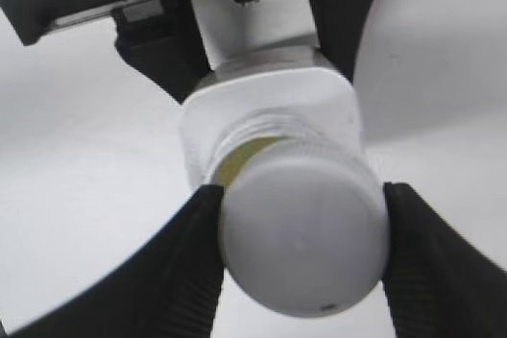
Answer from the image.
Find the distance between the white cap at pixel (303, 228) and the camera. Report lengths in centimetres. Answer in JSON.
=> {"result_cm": 10.6}
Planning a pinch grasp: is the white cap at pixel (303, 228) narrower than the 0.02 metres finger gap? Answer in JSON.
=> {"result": false}
